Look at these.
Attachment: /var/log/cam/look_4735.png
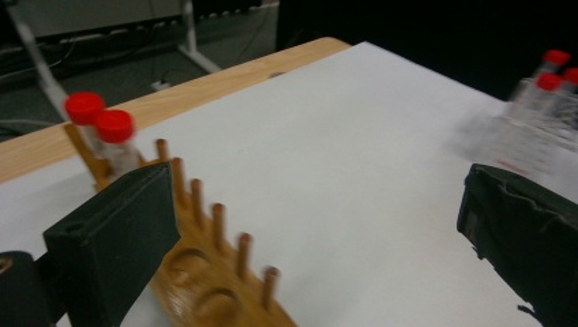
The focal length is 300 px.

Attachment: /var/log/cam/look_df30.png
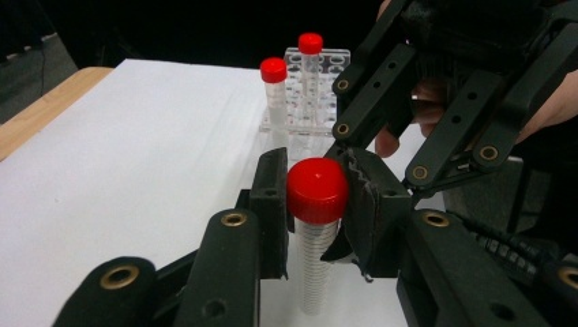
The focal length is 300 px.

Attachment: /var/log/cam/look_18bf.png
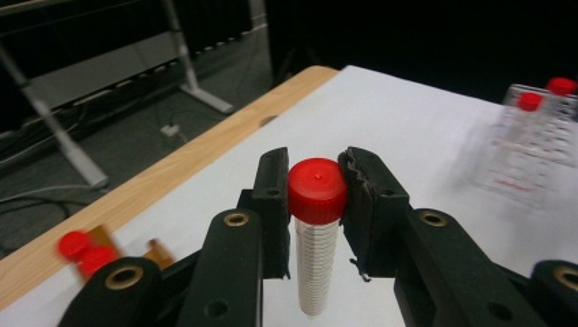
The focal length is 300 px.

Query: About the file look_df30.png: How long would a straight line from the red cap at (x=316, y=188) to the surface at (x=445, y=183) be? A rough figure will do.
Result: 2 inches.
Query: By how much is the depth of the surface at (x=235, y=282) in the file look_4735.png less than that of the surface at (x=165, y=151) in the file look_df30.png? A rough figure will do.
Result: 8 inches.
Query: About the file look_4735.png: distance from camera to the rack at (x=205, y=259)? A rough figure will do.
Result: 7 inches.
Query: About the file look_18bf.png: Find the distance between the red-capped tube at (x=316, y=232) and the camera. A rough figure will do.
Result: 4 inches.
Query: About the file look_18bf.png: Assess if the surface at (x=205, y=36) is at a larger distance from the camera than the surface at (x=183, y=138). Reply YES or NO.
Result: YES.
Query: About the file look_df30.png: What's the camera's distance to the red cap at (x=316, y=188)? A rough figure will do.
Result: 3 inches.
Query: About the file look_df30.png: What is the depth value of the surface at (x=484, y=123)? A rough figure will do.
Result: 4 inches.
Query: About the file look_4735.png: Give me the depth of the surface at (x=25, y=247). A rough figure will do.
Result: 10 inches.
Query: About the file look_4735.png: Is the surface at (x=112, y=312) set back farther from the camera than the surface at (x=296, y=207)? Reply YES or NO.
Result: NO.
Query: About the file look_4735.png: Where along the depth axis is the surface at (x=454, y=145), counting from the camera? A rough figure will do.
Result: 17 inches.
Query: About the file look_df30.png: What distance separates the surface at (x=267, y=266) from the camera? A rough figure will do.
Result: 3 inches.
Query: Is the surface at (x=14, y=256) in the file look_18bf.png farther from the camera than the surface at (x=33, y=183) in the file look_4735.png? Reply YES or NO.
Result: YES.
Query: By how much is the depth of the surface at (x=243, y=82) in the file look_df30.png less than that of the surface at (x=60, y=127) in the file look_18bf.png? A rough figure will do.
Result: 37 inches.
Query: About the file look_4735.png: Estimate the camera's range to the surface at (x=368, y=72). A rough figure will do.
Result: 22 inches.
